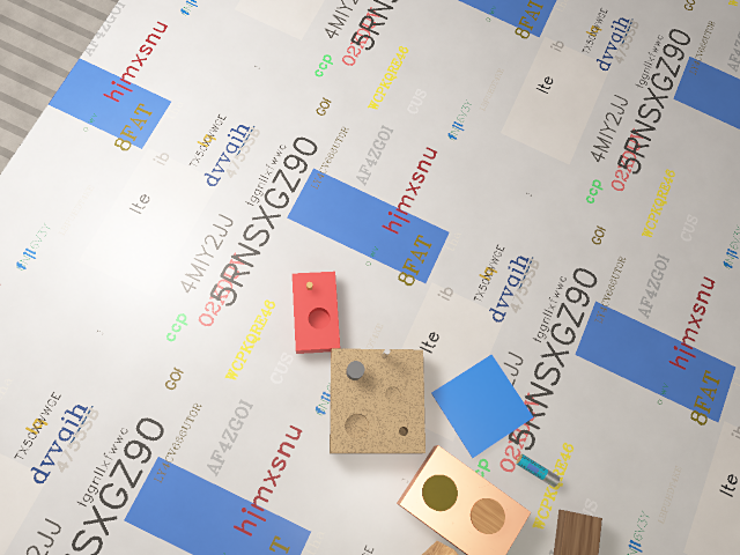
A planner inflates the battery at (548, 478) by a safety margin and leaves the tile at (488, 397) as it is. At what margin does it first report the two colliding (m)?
0.03
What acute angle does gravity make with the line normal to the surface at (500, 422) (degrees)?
0
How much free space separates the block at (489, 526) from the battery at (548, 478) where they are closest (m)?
0.04
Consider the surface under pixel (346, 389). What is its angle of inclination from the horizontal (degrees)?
0
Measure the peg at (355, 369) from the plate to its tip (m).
0.02
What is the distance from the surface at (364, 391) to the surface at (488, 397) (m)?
0.15
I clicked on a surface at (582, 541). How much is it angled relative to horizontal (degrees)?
0
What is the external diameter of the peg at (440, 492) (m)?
0.04
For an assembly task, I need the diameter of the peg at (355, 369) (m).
0.02
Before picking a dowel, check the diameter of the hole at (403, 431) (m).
0.01
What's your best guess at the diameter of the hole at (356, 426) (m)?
0.03
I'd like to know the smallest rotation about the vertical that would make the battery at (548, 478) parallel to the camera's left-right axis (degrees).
31
